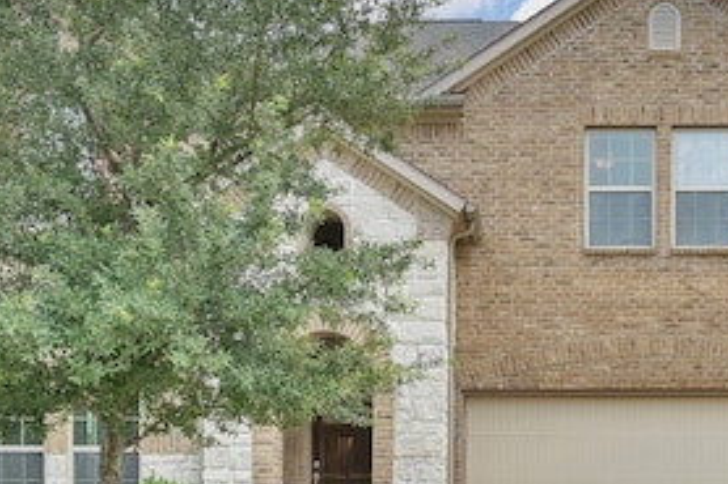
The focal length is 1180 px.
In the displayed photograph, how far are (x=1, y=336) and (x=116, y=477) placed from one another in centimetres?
186

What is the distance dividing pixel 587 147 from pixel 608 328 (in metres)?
2.26

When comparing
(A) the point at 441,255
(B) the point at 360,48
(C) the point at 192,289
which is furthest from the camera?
(A) the point at 441,255

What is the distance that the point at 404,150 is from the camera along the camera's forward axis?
1466 centimetres

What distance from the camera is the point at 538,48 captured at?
14452 millimetres

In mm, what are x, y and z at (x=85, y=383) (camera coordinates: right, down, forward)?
(-1714, 883, 7582)

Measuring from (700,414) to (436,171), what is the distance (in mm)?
4452

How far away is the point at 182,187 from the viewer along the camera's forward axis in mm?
7608

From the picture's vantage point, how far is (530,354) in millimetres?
14261

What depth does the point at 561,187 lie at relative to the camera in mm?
14333

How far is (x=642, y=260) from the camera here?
14171mm

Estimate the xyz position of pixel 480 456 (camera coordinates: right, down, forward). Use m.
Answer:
(1.44, 2.66, 14.47)

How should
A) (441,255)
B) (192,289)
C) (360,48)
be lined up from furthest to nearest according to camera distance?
(441,255) > (360,48) > (192,289)

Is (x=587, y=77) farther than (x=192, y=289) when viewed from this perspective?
Yes

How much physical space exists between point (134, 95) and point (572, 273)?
7.38 m

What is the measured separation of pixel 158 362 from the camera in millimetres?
7949

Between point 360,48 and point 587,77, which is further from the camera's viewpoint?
point 587,77

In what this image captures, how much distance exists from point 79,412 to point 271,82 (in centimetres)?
274

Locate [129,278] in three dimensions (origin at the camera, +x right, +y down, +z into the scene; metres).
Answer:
(-1.44, 0.23, 7.58)

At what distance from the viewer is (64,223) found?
8.50 meters

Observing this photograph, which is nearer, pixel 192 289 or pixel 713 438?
pixel 192 289

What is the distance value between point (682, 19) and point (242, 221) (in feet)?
27.1

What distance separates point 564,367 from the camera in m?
14.2
